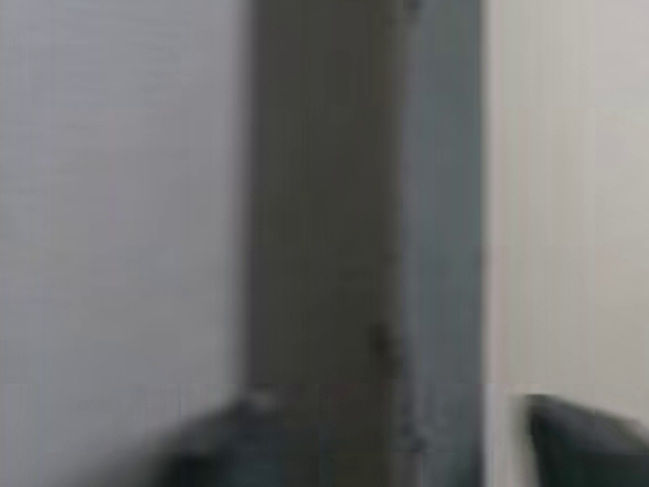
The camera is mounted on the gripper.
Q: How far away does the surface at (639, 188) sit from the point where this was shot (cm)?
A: 13 cm
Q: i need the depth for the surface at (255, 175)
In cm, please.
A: 12 cm
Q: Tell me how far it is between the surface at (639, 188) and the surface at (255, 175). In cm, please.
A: 6 cm
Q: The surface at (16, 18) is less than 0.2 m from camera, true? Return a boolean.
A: true
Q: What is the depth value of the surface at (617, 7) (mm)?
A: 135 mm
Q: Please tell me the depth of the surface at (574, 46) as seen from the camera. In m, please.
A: 0.13 m
